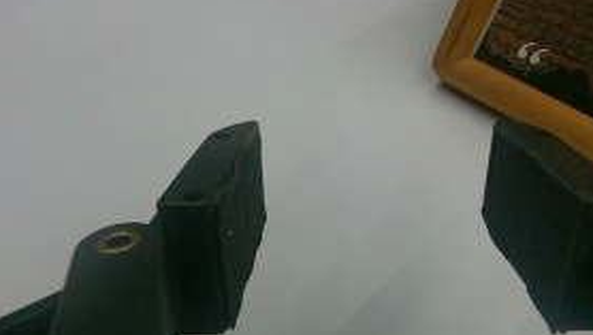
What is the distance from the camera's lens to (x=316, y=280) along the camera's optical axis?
153 mm

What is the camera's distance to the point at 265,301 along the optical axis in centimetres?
14.9

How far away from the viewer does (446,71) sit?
205 millimetres

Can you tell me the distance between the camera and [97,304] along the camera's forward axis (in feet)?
0.210

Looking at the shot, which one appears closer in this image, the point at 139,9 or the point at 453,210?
the point at 453,210

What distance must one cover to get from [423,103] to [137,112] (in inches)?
4.95

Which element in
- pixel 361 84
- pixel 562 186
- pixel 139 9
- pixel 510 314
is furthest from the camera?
pixel 139 9

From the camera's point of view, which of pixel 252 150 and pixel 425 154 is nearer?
pixel 252 150

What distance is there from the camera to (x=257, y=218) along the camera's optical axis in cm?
10.5

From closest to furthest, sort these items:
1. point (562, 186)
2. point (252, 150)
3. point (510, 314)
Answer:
point (562, 186) → point (252, 150) → point (510, 314)

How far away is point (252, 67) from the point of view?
22.6cm

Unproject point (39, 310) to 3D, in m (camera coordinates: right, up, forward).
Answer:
(-0.038, -0.021, 0.072)

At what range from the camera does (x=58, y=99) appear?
21.0 cm

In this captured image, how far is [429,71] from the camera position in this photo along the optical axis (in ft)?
0.738

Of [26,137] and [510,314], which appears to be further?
[26,137]

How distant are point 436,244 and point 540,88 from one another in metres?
0.086

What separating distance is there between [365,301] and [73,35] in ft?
0.637

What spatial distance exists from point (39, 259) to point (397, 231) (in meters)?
0.121

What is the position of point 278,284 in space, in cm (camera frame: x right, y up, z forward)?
(-0.6, -3.8, 15.2)

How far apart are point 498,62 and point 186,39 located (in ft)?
0.492

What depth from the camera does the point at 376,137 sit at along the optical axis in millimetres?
195

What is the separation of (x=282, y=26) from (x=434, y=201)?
0.425 ft

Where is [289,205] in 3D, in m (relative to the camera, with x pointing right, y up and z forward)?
(-0.002, -0.014, 0.173)
